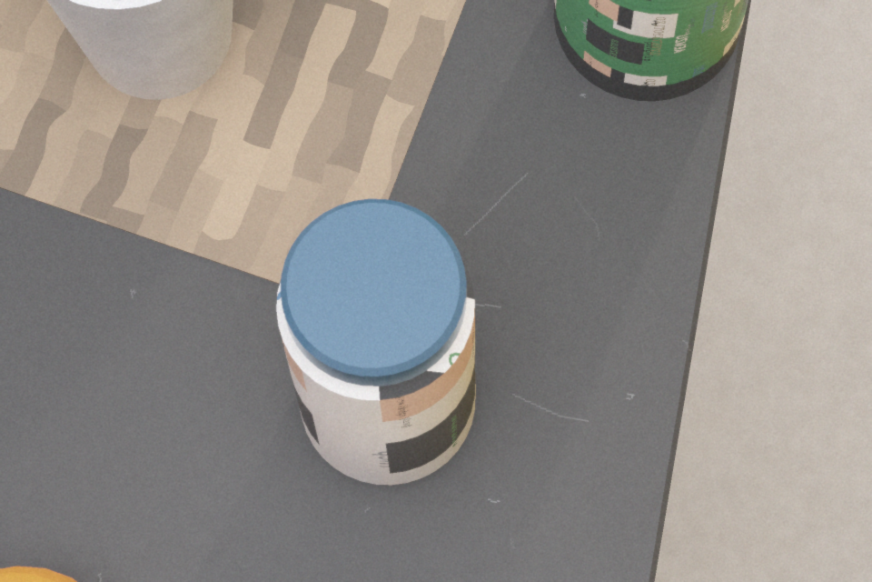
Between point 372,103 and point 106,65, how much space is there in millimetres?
98

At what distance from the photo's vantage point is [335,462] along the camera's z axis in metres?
0.90

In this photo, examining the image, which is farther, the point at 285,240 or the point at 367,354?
the point at 285,240

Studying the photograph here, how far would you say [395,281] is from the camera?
2.583 ft

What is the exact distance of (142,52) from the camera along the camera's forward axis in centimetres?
89.4

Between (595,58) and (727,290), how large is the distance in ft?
2.19

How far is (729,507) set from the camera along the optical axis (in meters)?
1.54

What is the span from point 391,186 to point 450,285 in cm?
15.9

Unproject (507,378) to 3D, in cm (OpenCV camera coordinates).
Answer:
(2.5, 3.0, 92.0)

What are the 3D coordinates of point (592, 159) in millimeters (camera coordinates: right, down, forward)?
(56, -47, 943)

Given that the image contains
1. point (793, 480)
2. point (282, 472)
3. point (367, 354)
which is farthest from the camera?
point (793, 480)

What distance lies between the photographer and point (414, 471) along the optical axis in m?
0.89

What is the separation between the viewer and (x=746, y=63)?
162.6 centimetres

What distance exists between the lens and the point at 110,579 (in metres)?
0.90

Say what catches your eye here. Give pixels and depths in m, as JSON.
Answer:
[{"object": "jar", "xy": [380, 340], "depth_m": 0.782}]

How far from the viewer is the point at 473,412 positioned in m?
0.91

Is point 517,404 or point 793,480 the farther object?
point 793,480

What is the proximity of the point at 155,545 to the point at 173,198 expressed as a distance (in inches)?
4.92
